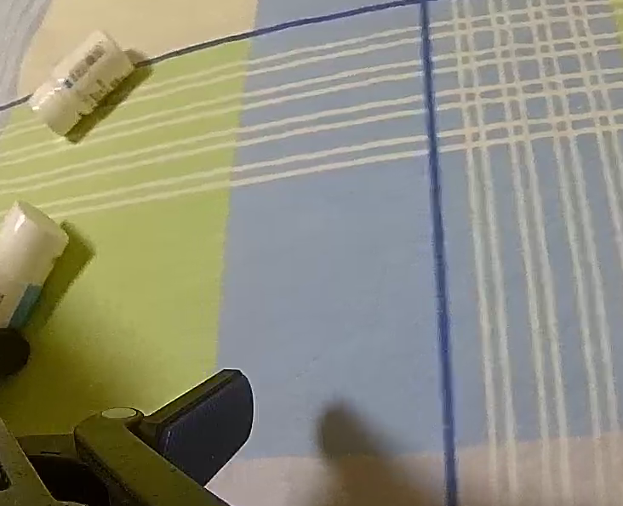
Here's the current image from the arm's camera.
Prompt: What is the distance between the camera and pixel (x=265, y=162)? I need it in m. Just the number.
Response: 0.233

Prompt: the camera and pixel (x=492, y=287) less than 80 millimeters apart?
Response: no

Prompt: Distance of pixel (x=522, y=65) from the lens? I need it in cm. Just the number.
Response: 21.2

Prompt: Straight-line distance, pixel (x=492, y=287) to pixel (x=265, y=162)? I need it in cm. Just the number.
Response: 9.6

